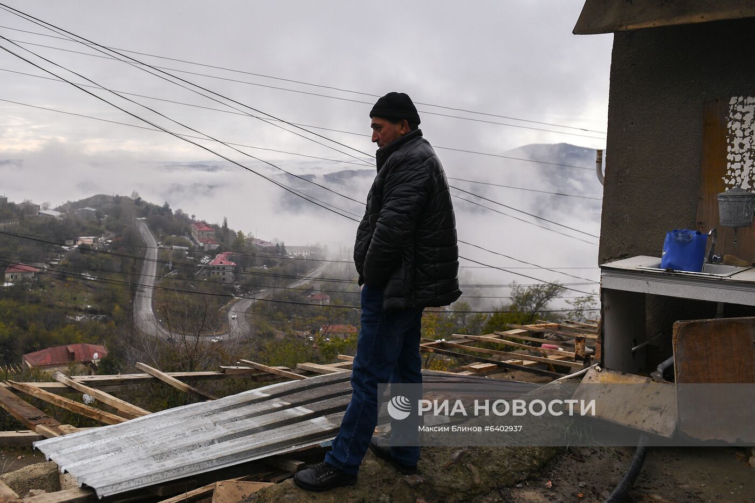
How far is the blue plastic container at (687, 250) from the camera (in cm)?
369.3
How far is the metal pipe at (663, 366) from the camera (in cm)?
399.2
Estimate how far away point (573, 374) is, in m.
4.801
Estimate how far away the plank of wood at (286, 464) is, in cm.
342.2
